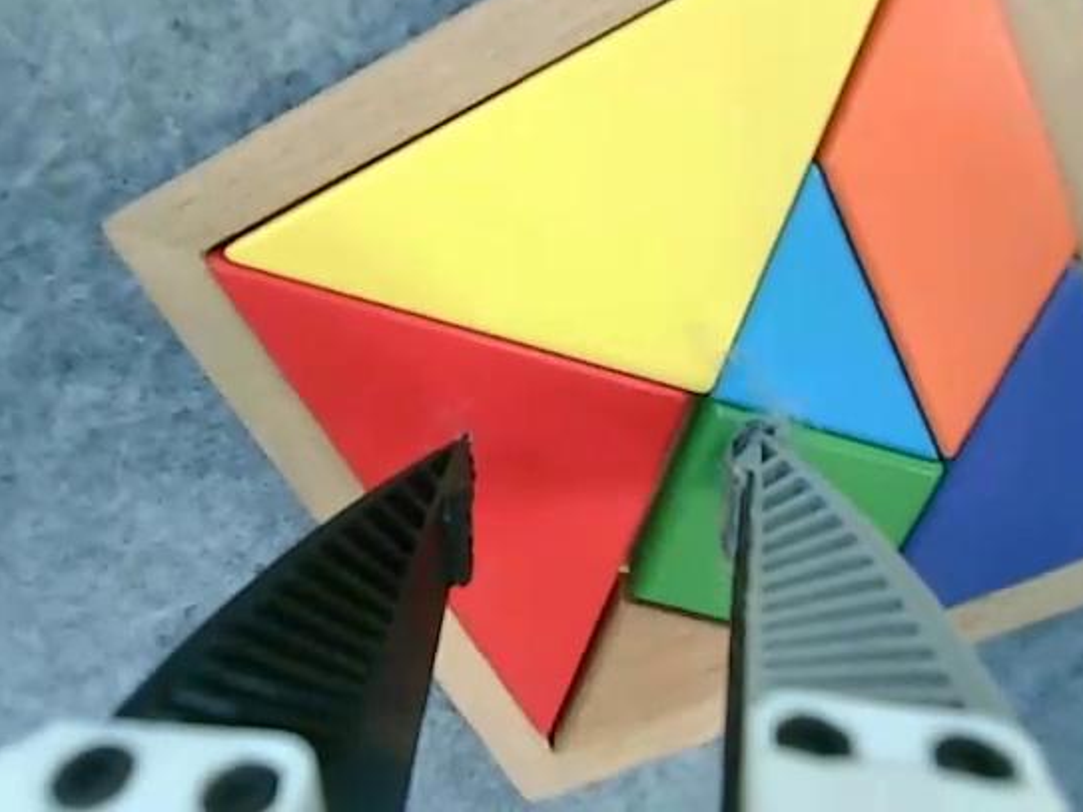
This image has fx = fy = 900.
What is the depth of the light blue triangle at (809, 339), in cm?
11.5
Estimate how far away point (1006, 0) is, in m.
0.10
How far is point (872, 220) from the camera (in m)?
0.12
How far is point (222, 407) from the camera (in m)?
0.14
